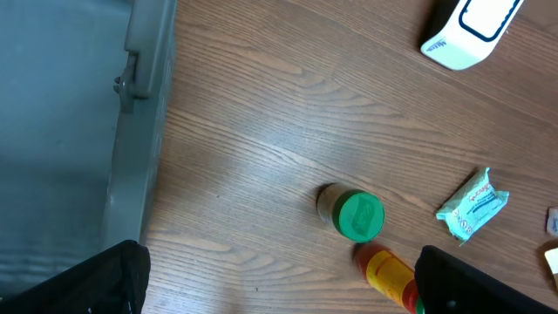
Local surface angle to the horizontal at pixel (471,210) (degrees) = 3 degrees
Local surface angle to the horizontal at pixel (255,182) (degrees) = 0 degrees
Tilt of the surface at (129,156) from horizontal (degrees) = 7 degrees
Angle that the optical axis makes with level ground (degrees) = 78 degrees
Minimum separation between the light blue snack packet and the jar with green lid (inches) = 6 inches
